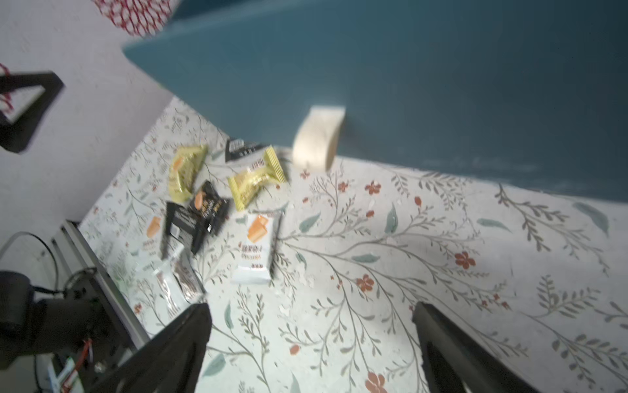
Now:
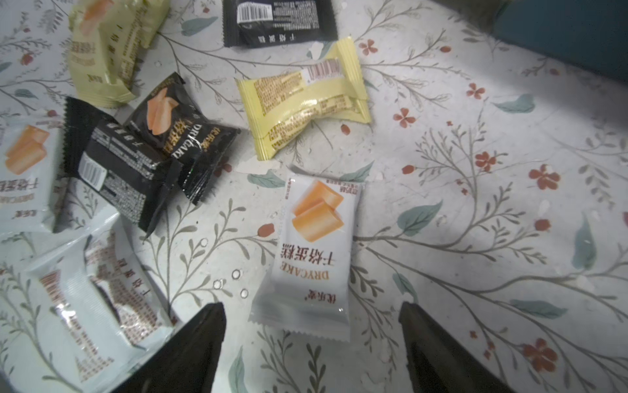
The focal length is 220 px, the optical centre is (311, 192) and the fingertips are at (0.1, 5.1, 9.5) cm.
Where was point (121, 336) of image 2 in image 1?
[182, 297]
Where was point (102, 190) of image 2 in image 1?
[178, 237]
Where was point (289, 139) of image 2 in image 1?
[249, 198]
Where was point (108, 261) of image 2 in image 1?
[179, 266]
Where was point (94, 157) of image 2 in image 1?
[175, 223]
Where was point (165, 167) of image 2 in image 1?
[198, 222]
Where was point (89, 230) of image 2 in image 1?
[173, 255]
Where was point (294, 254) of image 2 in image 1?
[247, 249]
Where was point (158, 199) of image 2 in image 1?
[197, 237]
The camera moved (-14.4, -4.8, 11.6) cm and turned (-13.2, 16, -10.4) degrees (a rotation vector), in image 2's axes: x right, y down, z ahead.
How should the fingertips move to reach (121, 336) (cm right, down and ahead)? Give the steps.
Same point in image 1: (182, 297)
Lens distortion: small
Without the rotation = (182, 297) rotated by (13.2, -16, 10.4) degrees = (79, 223)
Parallax in y = 223 - 336 = -113 px
Pixels from centre = 223 - 192 = 31 px
Depth = (focal length * move down - pixels from centre * move ahead) / parallax = (220 * (-4.8) - 31 * 11.6) / (-113) = (-1056 - 359.6) / (-113) = -1415.6 / (-113) = 12.5 cm
Right of the camera ≈ -10.8 cm
Down from the camera ≈ 7.6 cm
Offset = (right, down, depth) - fingertips = (-10.8, 7.6, 12.5) - (0.1, 5.1, 9.5) = (-10.9, 2.5, 3.0) cm
If I closed now, would that point be between the fingertips? no
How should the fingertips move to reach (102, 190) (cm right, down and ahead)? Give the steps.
Same point in image 1: (178, 237)
Lens distortion: small, but non-square pixels can throw off triangulation
Depth by eye ≈ 14.1 cm
Right of the camera = (x - centre x) * depth / focal length = (102 - 311) * 14.1 / 220 = -13.4 cm
Down from the camera = (y - centre y) * depth / focal length = (190 - 192) * 14.1 / 220 = -0.1 cm
Offset = (right, down, depth) - fingertips = (-13.4, -0.1, 14.1) - (0.1, 5.1, 9.5) = (-13.5, -5.2, 4.6) cm
If I closed now, would that point be between the fingertips? no
